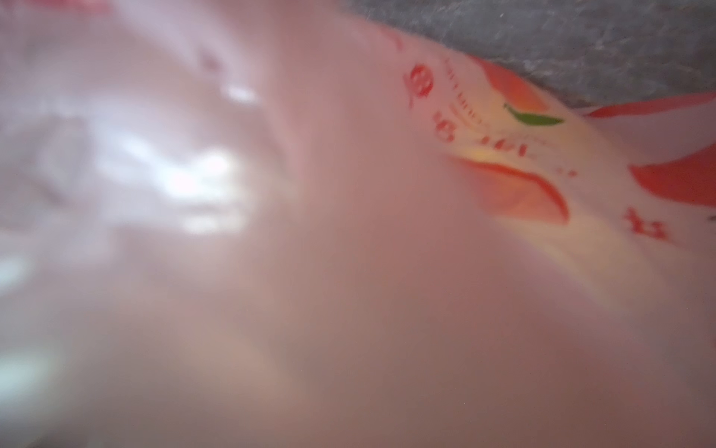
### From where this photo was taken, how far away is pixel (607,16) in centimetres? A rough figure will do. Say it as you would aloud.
twenty-one centimetres

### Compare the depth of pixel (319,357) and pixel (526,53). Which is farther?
pixel (526,53)

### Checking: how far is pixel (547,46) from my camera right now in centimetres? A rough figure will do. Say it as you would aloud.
twenty-two centimetres

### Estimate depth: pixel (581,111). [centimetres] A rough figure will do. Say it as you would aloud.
twenty centimetres

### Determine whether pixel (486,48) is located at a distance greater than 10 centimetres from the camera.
yes

